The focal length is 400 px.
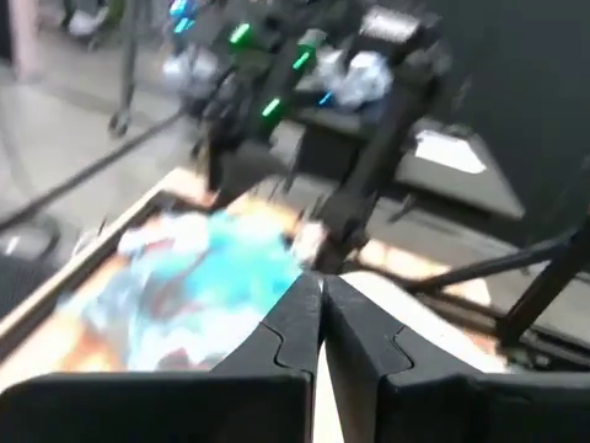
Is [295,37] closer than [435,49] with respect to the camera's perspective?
Yes

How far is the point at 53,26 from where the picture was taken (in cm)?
367.3

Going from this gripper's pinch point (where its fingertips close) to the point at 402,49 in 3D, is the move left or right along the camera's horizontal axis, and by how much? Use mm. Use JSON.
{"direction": "right", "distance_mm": 128}

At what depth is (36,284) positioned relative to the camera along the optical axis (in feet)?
2.824

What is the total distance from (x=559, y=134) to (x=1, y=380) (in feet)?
8.744

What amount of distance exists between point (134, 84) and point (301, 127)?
1946mm

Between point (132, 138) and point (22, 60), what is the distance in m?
1.187

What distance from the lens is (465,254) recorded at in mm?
2503

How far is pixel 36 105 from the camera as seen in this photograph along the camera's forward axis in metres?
2.596

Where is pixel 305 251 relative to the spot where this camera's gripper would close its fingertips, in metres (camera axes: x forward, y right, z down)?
(0.676, 0.012, 0.039)

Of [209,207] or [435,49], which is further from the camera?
[209,207]

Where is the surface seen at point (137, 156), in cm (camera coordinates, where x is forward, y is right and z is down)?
(243.1, -97.0, -39.6)

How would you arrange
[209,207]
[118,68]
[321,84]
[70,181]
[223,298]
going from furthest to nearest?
[118,68]
[70,181]
[321,84]
[209,207]
[223,298]

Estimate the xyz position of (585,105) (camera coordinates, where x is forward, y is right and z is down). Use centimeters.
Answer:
(216.0, 157.3, -62.8)

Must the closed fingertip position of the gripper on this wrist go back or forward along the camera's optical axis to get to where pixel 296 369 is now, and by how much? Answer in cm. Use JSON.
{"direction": "back", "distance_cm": 5.2}

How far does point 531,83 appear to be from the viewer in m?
2.161

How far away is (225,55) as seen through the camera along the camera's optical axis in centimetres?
37.2

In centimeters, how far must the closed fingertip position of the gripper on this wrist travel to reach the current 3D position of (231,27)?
32.3

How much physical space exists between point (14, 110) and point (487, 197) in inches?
108.93

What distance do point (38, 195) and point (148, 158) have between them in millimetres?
687

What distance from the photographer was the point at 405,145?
634 mm

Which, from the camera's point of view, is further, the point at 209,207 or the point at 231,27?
the point at 209,207

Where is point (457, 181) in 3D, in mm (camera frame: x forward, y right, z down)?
(1091, 444, -109)

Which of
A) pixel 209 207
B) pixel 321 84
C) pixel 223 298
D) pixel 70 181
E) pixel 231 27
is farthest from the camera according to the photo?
pixel 70 181

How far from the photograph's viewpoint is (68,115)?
2609 millimetres

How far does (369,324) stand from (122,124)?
2845 mm

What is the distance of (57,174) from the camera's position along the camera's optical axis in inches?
81.88
